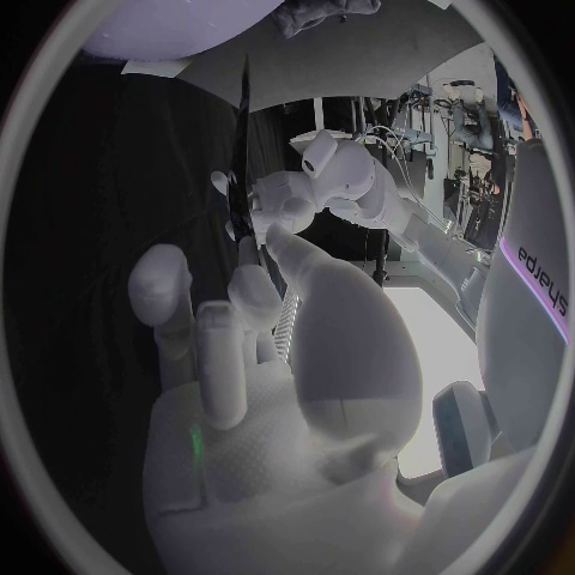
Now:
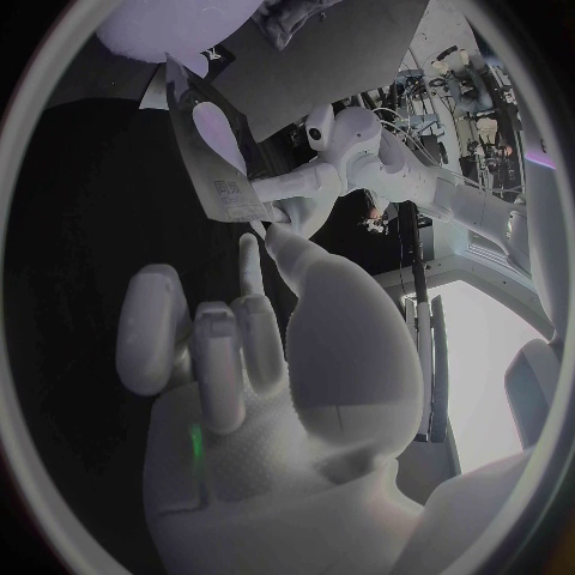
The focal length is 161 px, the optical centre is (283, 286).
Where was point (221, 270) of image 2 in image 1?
[189, 236]
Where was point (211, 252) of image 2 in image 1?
[181, 217]
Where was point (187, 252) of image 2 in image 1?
[157, 216]
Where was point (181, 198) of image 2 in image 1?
[156, 157]
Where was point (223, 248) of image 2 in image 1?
[194, 214]
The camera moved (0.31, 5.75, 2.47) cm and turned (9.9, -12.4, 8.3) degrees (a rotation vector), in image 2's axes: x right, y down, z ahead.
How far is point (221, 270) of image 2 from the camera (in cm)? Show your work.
In image 1: (189, 236)
Lens distortion: too large to triangulate
Depth ≈ 78.5 cm
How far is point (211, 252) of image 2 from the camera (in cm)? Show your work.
In image 1: (181, 217)
Lens distortion: too large to triangulate
Depth ≈ 73.2 cm
